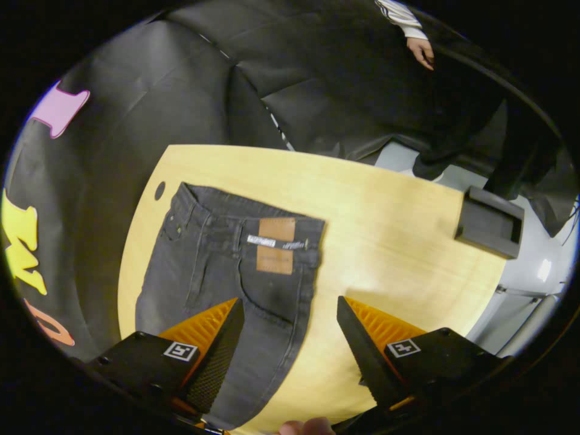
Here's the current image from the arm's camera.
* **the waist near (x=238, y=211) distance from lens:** 22.3 centimetres
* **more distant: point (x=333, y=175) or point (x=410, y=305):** point (x=333, y=175)
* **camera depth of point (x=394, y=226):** 16.0 centimetres
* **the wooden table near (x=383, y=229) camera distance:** 16.3 centimetres
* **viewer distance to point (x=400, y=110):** 59.4 centimetres
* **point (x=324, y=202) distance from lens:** 19.5 centimetres
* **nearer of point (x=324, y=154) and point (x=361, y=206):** point (x=361, y=206)
